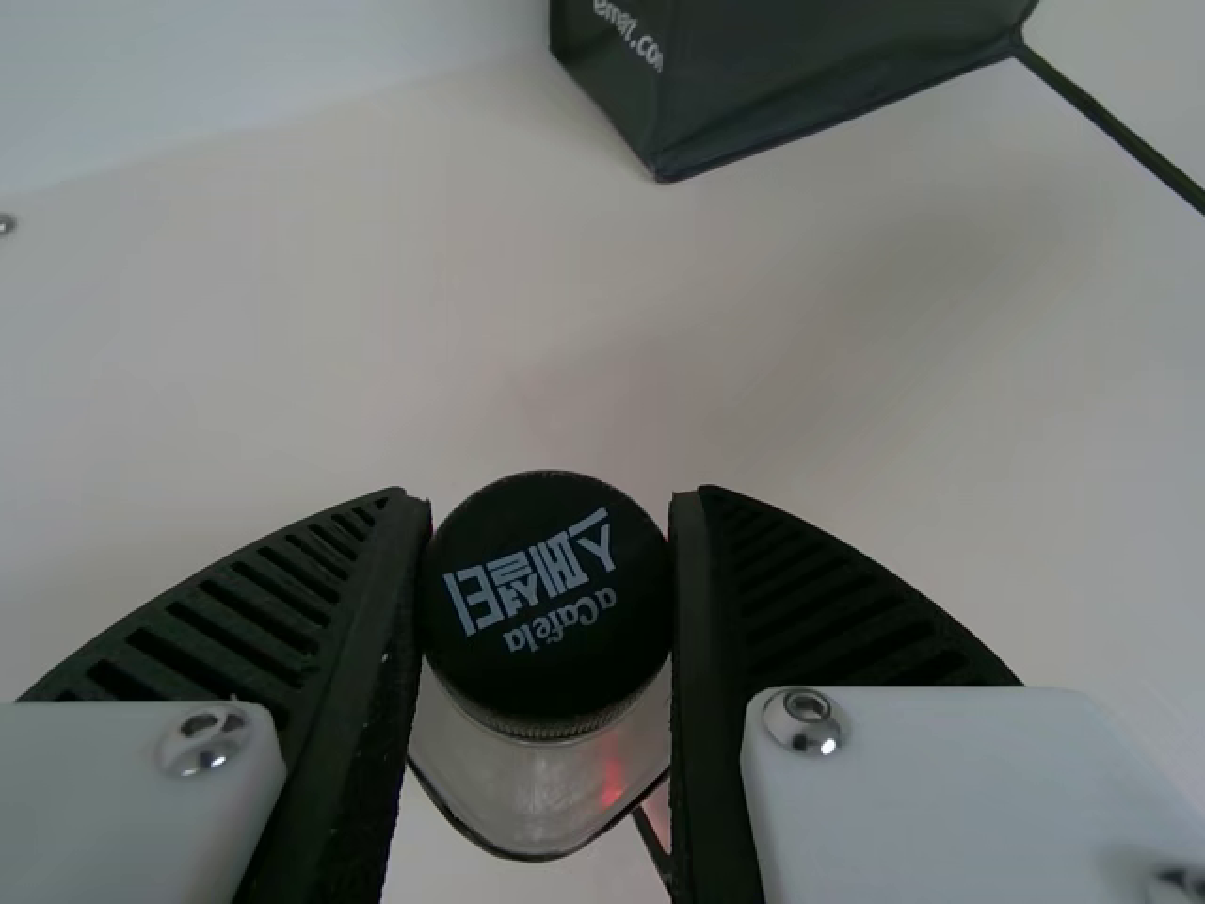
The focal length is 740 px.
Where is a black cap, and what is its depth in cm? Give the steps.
Pixel: (546, 584)
Edges: (545, 471), (545, 726)
Size in the image = 726 - 471 = 255 px
True size ≈ 3.8 cm
Depth = focal length × true size / size in the image = 740 × 3.8 / 255 = 11.0 cm
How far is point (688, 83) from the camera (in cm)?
37.1
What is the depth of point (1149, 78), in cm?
48.8
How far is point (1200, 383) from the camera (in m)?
0.370
